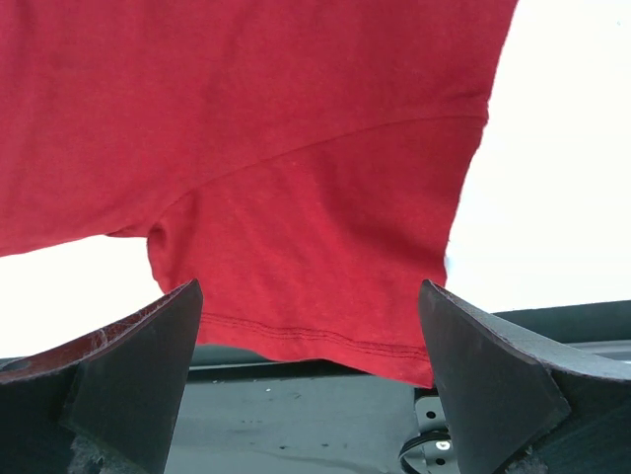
<question>How far should the hand move laterally to line up with the red cloth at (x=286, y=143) (cm)?</question>
<answer>left: 1.3</answer>
<question>What is the projected distance from the fingertips to the red cloth along the approach direction (cm)? Number only.</question>
<answer>10.3</answer>
